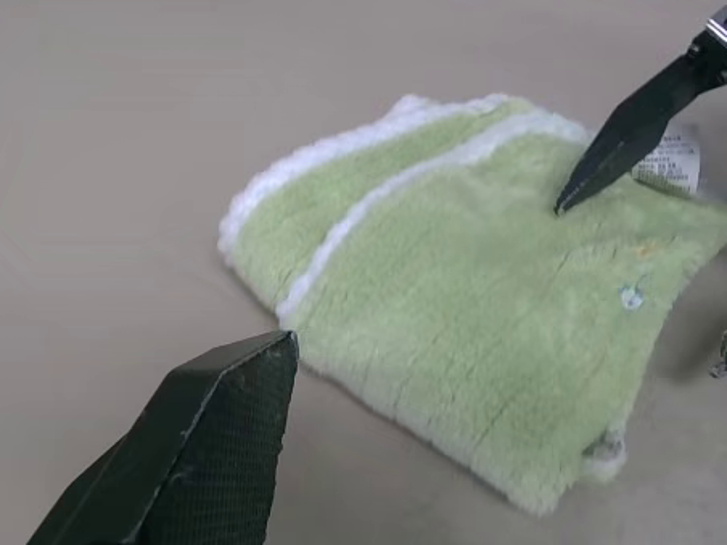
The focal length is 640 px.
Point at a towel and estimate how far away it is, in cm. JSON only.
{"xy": [488, 320], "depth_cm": 17.8}
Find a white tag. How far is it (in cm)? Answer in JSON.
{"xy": [673, 163], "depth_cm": 22.7}
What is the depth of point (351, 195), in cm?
20.4
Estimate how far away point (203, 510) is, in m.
0.07
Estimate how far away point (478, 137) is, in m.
0.23
